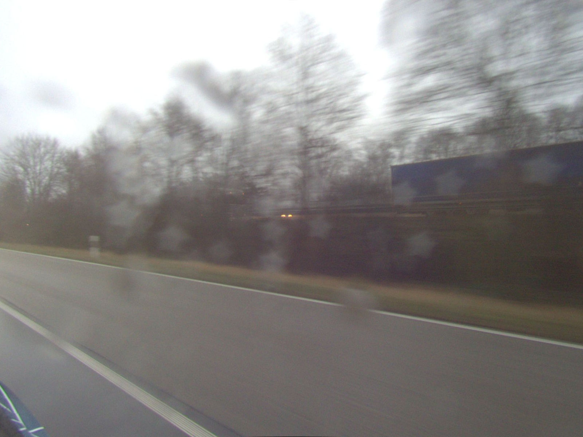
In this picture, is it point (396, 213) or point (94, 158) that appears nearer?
point (396, 213)

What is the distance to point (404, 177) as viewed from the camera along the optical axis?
2658cm

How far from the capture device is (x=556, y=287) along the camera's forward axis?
30.2ft

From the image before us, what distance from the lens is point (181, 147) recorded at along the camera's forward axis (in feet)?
83.0

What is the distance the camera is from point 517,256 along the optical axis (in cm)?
875

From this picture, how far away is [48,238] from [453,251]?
32.5m

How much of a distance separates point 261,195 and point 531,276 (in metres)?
11.0

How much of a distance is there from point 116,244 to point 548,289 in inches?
853

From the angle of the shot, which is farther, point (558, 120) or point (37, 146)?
point (37, 146)

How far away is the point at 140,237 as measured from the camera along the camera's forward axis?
19.2 m

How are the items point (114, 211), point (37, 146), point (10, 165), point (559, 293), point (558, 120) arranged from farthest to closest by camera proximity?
1. point (37, 146)
2. point (10, 165)
3. point (114, 211)
4. point (558, 120)
5. point (559, 293)

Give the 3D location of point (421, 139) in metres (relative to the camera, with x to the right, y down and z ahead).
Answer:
(4.25, -2.51, 11.80)

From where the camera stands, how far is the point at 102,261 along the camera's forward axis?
14359 millimetres

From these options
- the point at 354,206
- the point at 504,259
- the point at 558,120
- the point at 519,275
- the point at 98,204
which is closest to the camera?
the point at 519,275

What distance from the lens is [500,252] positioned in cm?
930

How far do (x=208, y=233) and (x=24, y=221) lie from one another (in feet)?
96.0

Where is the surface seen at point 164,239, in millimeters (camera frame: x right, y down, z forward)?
(-6389, 1014, 18318)

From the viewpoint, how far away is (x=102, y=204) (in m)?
24.7

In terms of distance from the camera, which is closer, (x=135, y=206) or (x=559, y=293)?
(x=559, y=293)

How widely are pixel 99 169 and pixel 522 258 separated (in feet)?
84.7

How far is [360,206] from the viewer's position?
13.2 m

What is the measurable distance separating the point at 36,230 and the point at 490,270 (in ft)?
122

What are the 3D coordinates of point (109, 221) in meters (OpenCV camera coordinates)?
(-12.16, 0.18, 24.42)
